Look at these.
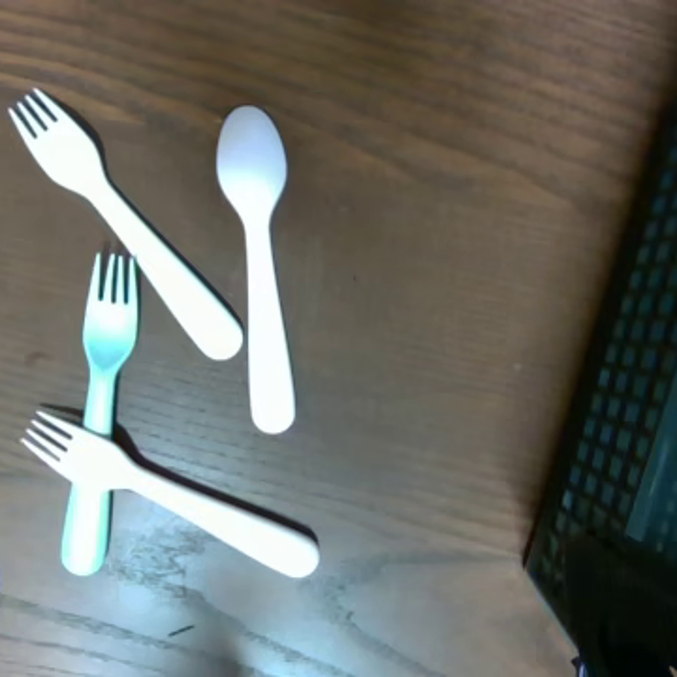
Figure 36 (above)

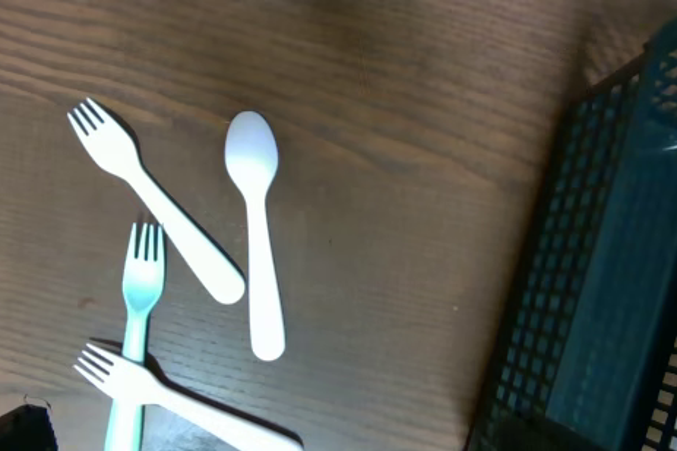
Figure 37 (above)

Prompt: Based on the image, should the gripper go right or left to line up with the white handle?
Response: left

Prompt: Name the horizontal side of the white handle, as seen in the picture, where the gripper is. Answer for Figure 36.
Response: right

